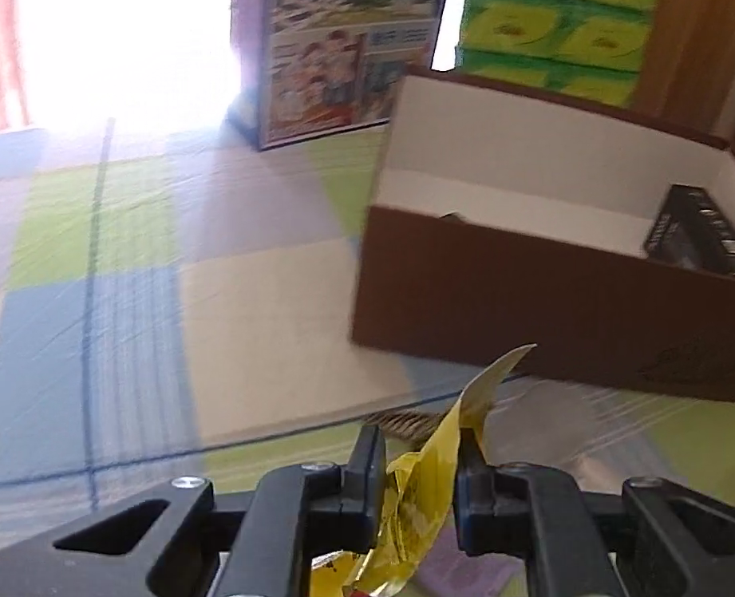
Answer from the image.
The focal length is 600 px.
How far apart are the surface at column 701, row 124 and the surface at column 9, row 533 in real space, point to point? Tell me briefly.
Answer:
Approximately 49.4 inches.
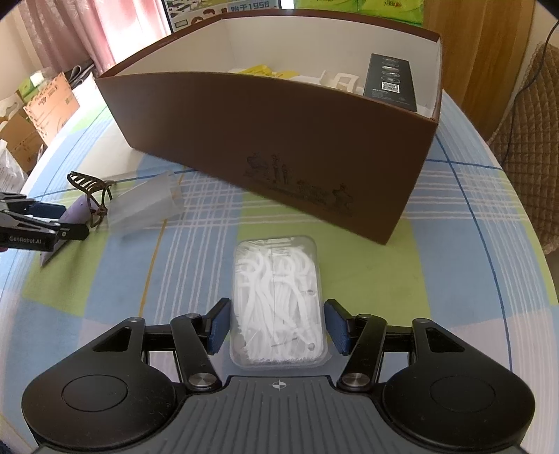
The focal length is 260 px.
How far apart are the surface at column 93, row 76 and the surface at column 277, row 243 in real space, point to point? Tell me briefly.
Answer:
Approximately 64.9 inches.
